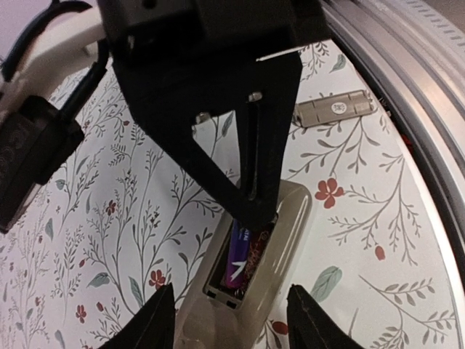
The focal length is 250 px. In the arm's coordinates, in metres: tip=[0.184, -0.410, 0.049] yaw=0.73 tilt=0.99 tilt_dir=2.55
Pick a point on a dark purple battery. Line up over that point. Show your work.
Dark purple battery: pixel (240, 245)
Spot straight below the gripper: (249, 296)
Error right in the picture ≈ -0.002 m
Error up in the picture ≈ 0.026 m
Picture right, in the arm's axes = (cos(yaw), sin(yaw)) = (cos(0.73), sin(0.73)) = (0.745, 0.667)
Picture up, in the arm's axes = (-sin(yaw), cos(yaw)) = (-0.667, 0.745)
Move = error right * picture right + error up * picture up = -0.002 * (0.745, 0.667) + 0.026 * (-0.667, 0.745) = (-0.019, 0.018) m
Goal = tip + move = (0.184, -0.410) + (-0.019, 0.018) = (0.165, -0.392) m
Distance to move = sqrt((-0.019)^2 + 0.018^2) = 0.026 m
Lined up before the move (within 0.02 m)? 0.026 >= 0.02, so no
